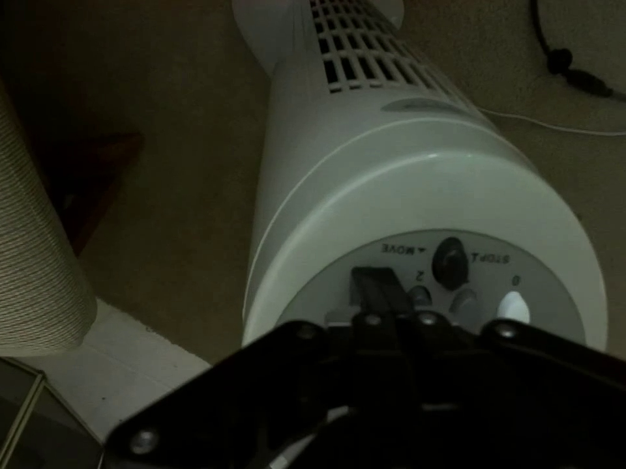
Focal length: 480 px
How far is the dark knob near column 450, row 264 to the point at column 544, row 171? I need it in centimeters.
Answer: About 92.4 cm
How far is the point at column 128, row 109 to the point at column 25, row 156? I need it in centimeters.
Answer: About 44.7 cm
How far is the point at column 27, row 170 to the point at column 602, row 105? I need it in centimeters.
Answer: About 95.6 cm
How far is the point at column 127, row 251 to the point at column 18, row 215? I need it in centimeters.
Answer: About 59.0 cm
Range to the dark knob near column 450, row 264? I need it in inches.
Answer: About 6.9 in
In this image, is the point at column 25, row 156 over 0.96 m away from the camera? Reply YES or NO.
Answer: NO
